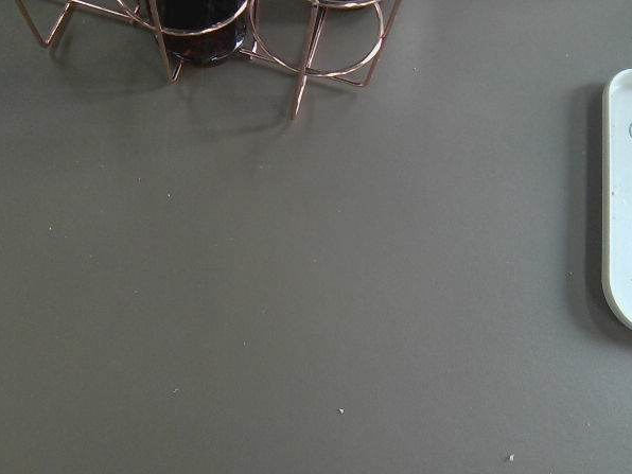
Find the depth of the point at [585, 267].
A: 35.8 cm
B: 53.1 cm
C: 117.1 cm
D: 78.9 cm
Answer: A
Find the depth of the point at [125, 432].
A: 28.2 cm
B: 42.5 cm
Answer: A
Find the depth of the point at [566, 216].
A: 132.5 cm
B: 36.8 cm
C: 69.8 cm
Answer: B
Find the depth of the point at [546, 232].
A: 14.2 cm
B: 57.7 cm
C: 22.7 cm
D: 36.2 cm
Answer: D
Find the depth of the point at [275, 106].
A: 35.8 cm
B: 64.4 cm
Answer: A
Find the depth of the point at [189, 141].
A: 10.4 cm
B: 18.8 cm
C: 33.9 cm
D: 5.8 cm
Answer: C
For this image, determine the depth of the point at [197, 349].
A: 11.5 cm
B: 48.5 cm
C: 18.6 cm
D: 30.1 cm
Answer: D
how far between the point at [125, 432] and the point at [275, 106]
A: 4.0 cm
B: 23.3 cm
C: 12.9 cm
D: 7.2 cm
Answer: B
